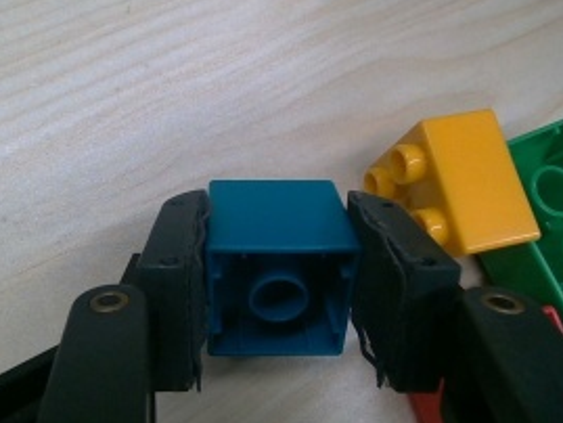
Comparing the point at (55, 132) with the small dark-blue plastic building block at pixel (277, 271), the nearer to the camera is the small dark-blue plastic building block at pixel (277, 271).
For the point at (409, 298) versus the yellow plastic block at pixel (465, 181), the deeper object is the yellow plastic block at pixel (465, 181).
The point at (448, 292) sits 0.074 m from the camera.
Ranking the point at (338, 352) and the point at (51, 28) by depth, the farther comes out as the point at (51, 28).
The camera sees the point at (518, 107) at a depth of 0.152 m.
